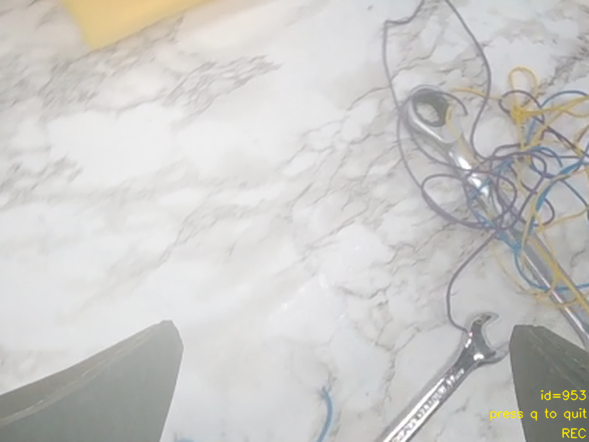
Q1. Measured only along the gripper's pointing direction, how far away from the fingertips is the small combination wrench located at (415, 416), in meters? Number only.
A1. 0.052

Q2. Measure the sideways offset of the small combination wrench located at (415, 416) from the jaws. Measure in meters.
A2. right 0.029

